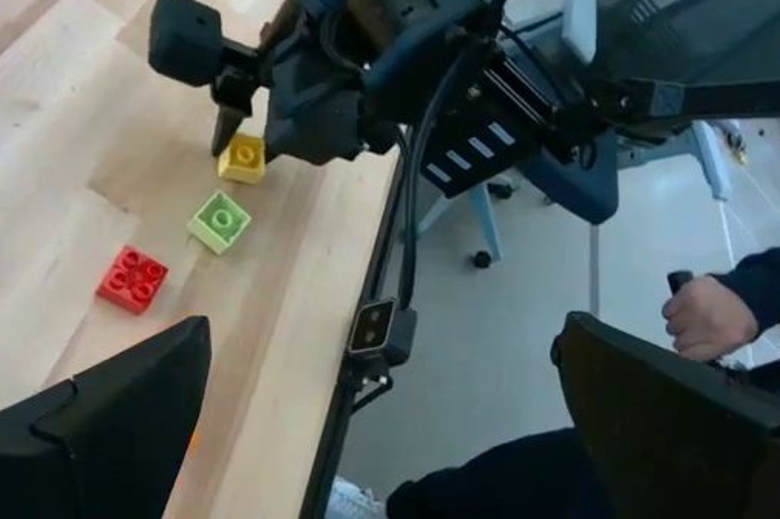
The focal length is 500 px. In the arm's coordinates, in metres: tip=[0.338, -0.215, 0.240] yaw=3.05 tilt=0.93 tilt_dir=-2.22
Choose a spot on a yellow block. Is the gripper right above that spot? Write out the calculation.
Yellow block: pixel (241, 159)
Spot straight below the gripper: (110, 412)
Offset right in the picture ≈ 0.059 m
Offset up in the picture ≈ 0.187 m
Picture right, in the arm's axes = (cos(yaw), sin(yaw)) = (cos(3.05), sin(3.05)) = (-0.996, 0.091)
Picture up, in the arm's axes = (-sin(yaw), cos(yaw)) = (-0.091, -0.996)
Move = offset right × picture right + offset up × picture up = 0.059 × (-0.996, 0.091) + 0.187 × (-0.091, -0.996) = (-0.076, -0.181) m
New position = tip + move = (0.338, -0.215) + (-0.076, -0.181) = (0.262, -0.396) m
Distance to move = √((-0.076)² + (-0.181)²) = 0.196 m
Lined up (within 0.02 m)? 0.196 ≥ 0.02, so no
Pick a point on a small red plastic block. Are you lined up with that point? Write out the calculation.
Small red plastic block: pixel (138, 274)
Spot straight below the gripper: (110, 412)
Offset right in the picture ≈ -0.001 m
Offset up in the picture ≈ 0.083 m
Picture right, in the arm's axes = (cos(yaw), sin(yaw)) = (cos(3.05), sin(3.05)) = (-0.996, 0.091)
Picture up, in the arm's axes = (-sin(yaw), cos(yaw)) = (-0.091, -0.996)
Move = offset right × picture right + offset up × picture up = -0.001 × (-0.996, 0.091) + 0.083 × (-0.091, -0.996) = (-0.007, -0.083) m
New position = tip + move = (0.338, -0.215) + (-0.007, -0.083) = (0.331, -0.298) m
Distance to move = √((-0.007)² + (-0.083)²) = 0.083 m
Lined up (within 0.02 m)? 0.083 ≥ 0.02, so no
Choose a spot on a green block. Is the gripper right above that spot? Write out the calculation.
Green block: pixel (220, 221)
Spot straight below the gripper: (110, 412)
Offset right in the picture ≈ 0.051 m
Offset up in the picture ≈ 0.135 m
Picture right, in the arm's axes = (cos(yaw), sin(yaw)) = (cos(3.05), sin(3.05)) = (-0.996, 0.091)
Picture up, in the arm's axes = (-sin(yaw), cos(yaw)) = (-0.091, -0.996)
Move = offset right × picture right + offset up × picture up = 0.051 × (-0.996, 0.091) + 0.135 × (-0.091, -0.996) = (-0.063, -0.130) m
New position = tip + move = (0.338, -0.215) + (-0.063, -0.130) = (0.275, -0.345) m
Distance to move = √((-0.063)² + (-0.130)²) = 0.144 m
Lined up (within 0.02 m)? 0.144 ≥ 0.02, so no
